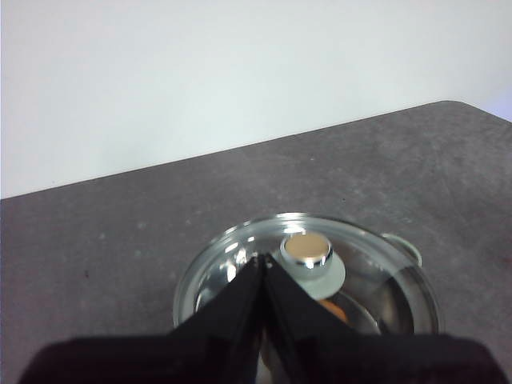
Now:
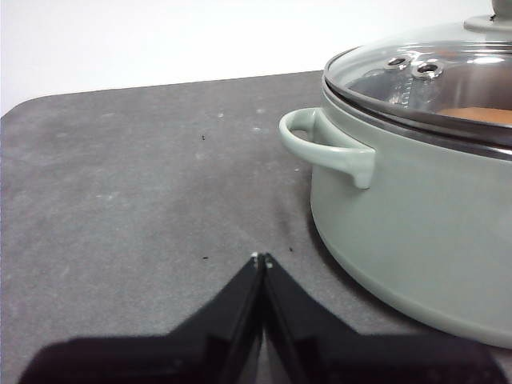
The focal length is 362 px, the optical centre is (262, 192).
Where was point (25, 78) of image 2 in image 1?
out of view
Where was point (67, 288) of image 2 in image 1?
out of view
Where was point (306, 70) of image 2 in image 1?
[183, 159]
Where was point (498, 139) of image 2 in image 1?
out of view
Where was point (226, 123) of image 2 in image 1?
[109, 249]
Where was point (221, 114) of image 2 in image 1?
[102, 237]
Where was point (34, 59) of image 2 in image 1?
out of view
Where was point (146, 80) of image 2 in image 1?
[19, 192]
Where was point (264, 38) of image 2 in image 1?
[138, 139]
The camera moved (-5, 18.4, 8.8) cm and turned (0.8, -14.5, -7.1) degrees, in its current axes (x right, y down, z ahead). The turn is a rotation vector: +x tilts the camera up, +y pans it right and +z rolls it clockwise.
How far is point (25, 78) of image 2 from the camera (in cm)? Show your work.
Match in image 1: out of view, so can't triangulate
Depth by eye: about 68.0 cm
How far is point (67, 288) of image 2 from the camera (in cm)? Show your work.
Match in image 1: out of view, so can't triangulate
Depth by eye: about 28.4 cm
